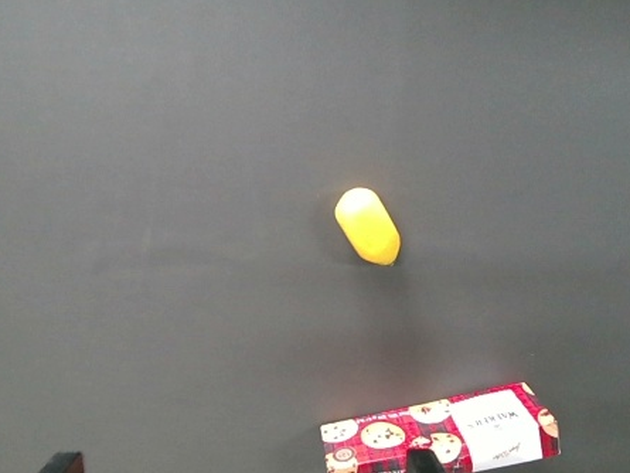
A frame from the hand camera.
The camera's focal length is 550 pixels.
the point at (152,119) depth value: 55.5 cm
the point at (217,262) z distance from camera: 58.3 cm
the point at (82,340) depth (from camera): 58.9 cm
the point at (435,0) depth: 55.3 cm
